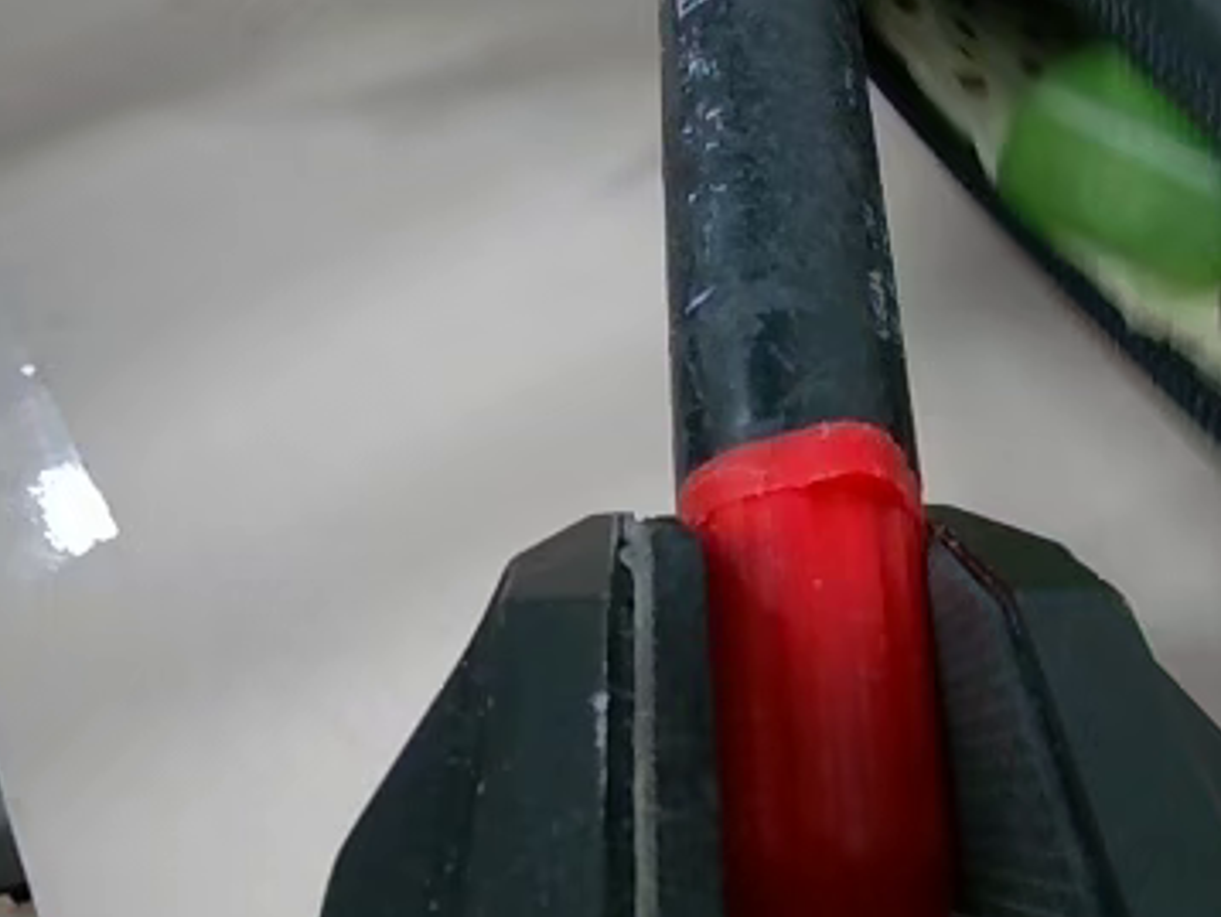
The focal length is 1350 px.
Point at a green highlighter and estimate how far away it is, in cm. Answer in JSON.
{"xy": [1106, 161], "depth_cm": 12.8}
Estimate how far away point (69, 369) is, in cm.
24.0
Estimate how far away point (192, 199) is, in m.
0.254
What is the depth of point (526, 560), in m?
0.083
